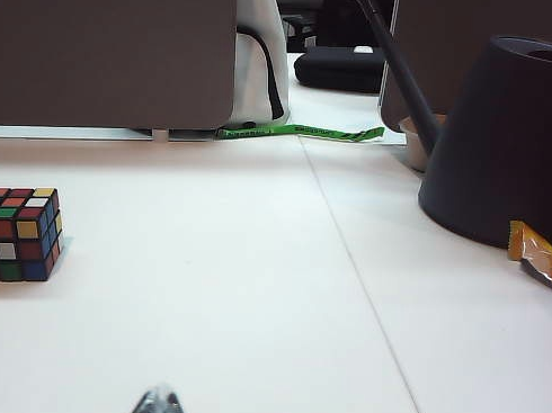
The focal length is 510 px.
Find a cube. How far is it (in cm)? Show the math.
Location: (15, 235)
Edges: (13, 189), (15, 280)
Size in the image = sqrt((15 - 13)^2 + (280 - 189)^2) = 91 px
Physical size ≈ 7.6 cm
Depth = focal length * physical size / size in the image = 510 * 7.6 / 91 = 42.6 cm
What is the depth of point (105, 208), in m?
0.531
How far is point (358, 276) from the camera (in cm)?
43.1
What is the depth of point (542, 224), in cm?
45.3
